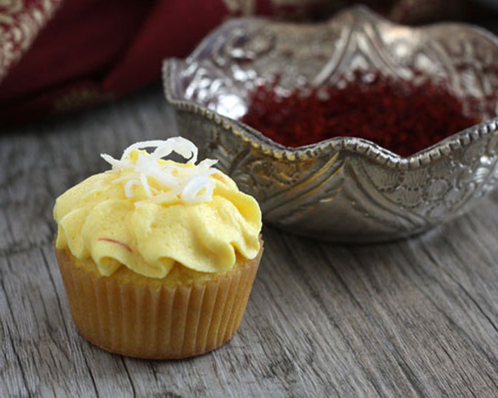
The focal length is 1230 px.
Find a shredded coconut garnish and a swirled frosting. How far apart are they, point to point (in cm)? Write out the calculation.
Shredded coconut garnish: at (167, 173), depth ≈ 41.0 cm
Swirled frosting: at (158, 214), depth ≈ 39.8 cm
Gap in the image plane ≈ 1.4 cm
Depth gap = 41.0 - 39.8 = 1.2 cm
Total distance = sqrt(gap in the image plane^2 + depth gap^2) = sqrt(1.4^2 + 1.2^2) = 1.8 cm
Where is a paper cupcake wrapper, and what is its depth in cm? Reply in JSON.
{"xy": [156, 311], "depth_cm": 40.4}
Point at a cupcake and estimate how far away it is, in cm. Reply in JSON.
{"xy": [158, 253], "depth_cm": 39.0}
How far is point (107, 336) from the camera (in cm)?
41.6
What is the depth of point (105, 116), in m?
0.604
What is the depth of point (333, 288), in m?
0.467
